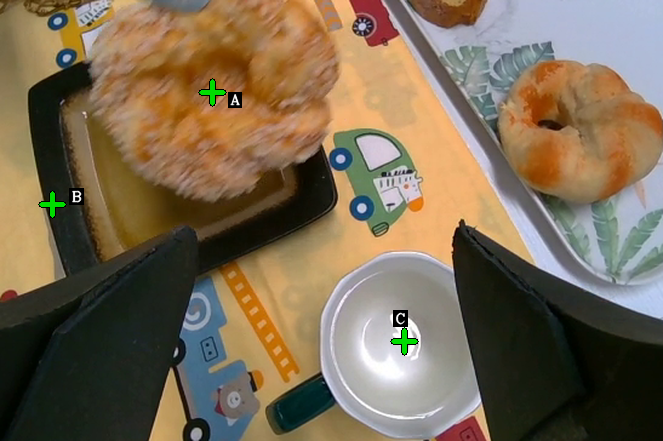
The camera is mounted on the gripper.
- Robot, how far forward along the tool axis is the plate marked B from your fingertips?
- 120 mm
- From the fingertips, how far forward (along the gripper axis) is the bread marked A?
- 109 mm
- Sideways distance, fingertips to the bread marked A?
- Left by 62 mm
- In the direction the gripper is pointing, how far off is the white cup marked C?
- 36 mm
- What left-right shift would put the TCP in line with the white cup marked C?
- Right by 46 mm
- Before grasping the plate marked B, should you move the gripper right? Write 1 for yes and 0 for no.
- 0
